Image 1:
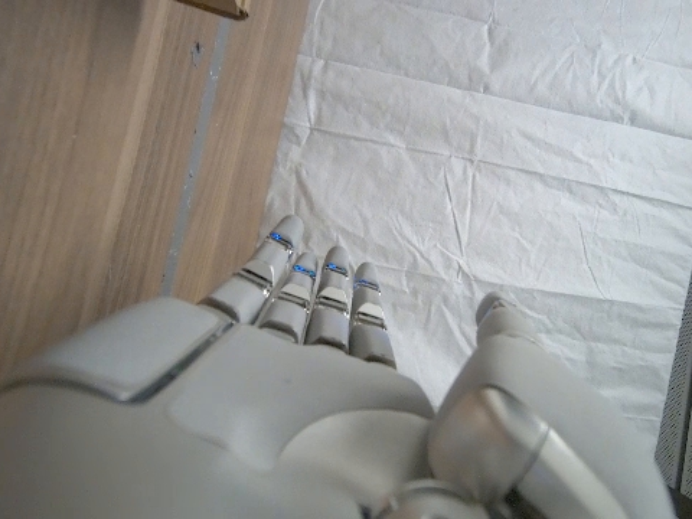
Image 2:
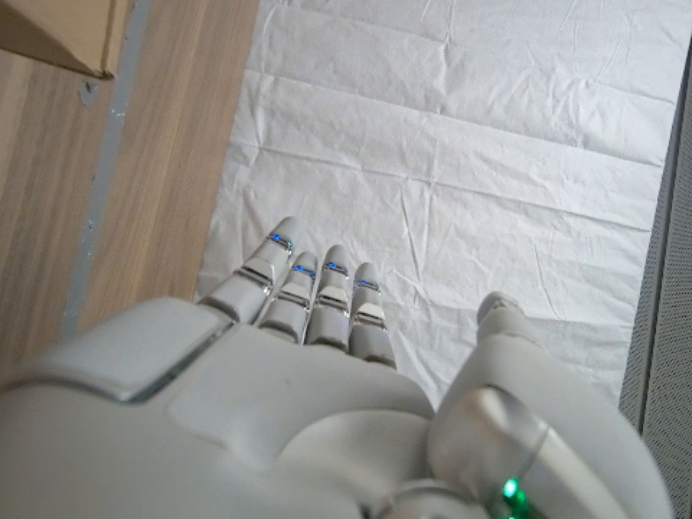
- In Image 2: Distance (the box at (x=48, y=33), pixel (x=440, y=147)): 0.524 m.
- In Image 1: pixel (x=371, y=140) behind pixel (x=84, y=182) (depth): 0.377 m.
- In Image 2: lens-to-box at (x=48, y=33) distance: 0.127 m.
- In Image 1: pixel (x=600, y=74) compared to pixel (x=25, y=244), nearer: Pixel (x=25, y=244).
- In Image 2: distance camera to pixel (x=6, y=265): 0.204 m.
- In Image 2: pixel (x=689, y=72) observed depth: 1.210 m.
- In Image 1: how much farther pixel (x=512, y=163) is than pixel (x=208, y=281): 0.177 m.
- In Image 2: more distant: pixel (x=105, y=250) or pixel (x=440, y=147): Pixel (x=440, y=147).
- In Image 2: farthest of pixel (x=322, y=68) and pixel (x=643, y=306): Pixel (x=643, y=306).
